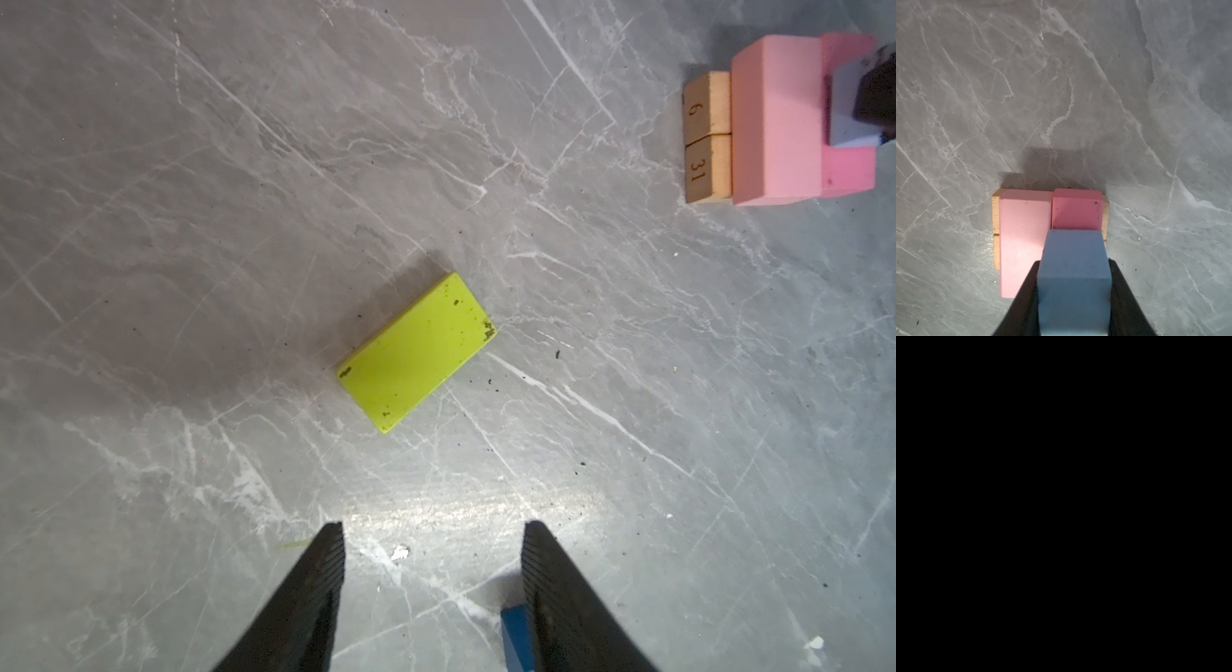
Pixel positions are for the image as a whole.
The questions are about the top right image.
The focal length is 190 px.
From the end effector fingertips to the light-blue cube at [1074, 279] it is 2 cm.
